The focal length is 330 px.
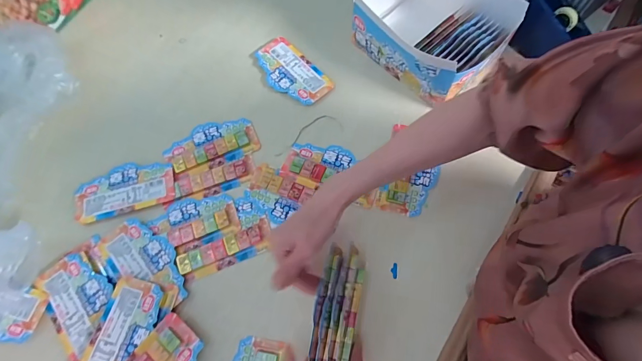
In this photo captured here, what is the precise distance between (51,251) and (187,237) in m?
0.188

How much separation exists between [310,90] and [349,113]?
3.06 inches

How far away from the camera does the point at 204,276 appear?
45.7 cm

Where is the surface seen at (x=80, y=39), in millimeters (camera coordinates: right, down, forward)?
(-430, -252, 595)

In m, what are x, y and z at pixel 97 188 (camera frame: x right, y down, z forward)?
(-0.336, 0.012, 0.501)

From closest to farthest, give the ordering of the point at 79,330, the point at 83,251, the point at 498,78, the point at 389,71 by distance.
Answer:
the point at 498,78, the point at 79,330, the point at 83,251, the point at 389,71

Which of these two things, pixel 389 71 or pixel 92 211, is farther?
pixel 389 71

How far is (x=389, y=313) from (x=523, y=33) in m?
0.486

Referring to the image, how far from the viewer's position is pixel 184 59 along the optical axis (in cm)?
59.3

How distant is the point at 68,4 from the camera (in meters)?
0.624

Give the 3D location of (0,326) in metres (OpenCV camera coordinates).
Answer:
(-0.415, 0.189, 0.432)

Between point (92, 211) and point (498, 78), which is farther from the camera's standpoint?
point (92, 211)

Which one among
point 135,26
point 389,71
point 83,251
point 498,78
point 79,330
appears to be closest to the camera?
point 498,78

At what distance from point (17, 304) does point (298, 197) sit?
0.394 m

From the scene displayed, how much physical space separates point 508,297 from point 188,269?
0.384 m

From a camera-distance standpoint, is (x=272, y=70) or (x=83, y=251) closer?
(x=83, y=251)

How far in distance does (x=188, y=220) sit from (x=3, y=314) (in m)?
0.253

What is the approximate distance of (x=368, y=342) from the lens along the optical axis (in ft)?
1.424

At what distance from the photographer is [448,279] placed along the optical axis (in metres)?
0.456

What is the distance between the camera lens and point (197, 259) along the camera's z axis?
45.8 cm

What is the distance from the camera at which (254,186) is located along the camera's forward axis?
0.500 meters

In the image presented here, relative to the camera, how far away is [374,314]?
44.9cm

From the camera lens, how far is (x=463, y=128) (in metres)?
0.358
